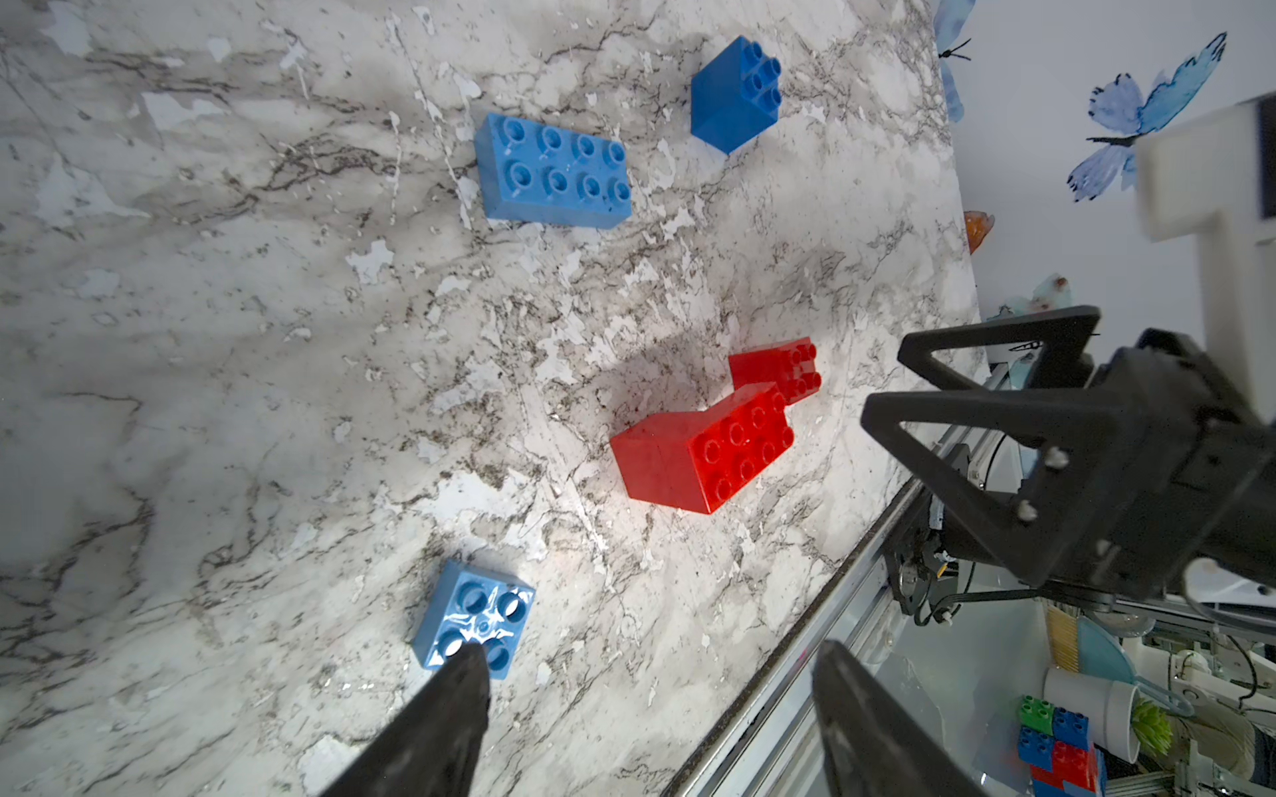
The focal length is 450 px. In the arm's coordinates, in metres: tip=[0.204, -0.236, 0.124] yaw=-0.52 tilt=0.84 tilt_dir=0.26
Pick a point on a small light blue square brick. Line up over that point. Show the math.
Small light blue square brick: at (476, 618)
Going straight down, the gripper lands at: (482, 565)
Error right in the image ≈ -0.003 m
Error up in the image ≈ -0.017 m
Image right, in the arm's axes = (cos(yaw), sin(yaw)) = (cos(-0.52), sin(-0.52)) = (0.868, -0.497)
Image up, in the arm's axes = (-sin(yaw), cos(yaw)) = (0.497, 0.868)
Move = error right × image right + error up × image up = -0.003 × (0.868, -0.497) + (-0.017) × (0.497, 0.868) = (-0.011, -0.013) m
Target = tip + move = (0.204, -0.236) + (-0.011, -0.013) = (0.193, -0.249) m
Length of the move = √((-0.011)² + (-0.013)²) = 0.017 m
Lined up before moving (within 0.02 m)? 0.017 < 0.02, so yes
